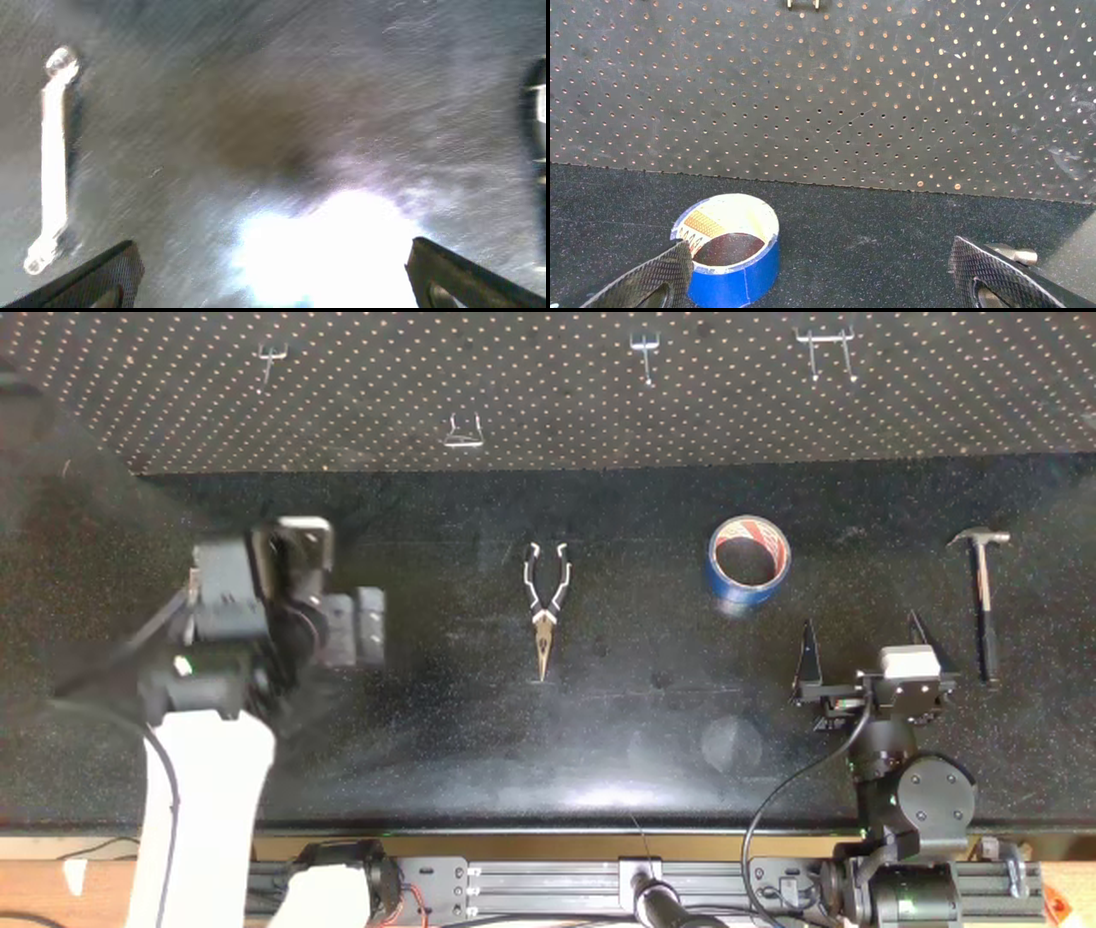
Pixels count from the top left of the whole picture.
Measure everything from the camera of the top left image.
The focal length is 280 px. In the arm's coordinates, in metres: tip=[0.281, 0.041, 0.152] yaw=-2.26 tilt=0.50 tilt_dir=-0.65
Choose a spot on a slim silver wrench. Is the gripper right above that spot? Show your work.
Slim silver wrench: pixel (51, 158)
Spot straight below the gripper: (281, 201)
Gap right in the image ~ -0.218 m
Gap up in the image ~ 0.033 m
Image right, in the arm's axes = (cos(yaw), sin(yaw)) = (cos(-2.26), sin(-2.26)) = (-0.636, -0.772)
Image up, in the arm's axes = (-sin(yaw), cos(yaw)) = (0.772, -0.636)
Move = gap right * image right + gap up * image up = -0.218 * (-0.636, -0.772) + 0.033 * (0.772, -0.636) = (0.164, 0.147) m
Goal = tip + move = (0.281, 0.041) + (0.164, 0.147) = (0.445, 0.188) m
Distance to move = sqrt(0.164**2 + 0.147**2) = 0.220 m
Lined up (within 0.02 m)? 0.220 >= 0.02, so no
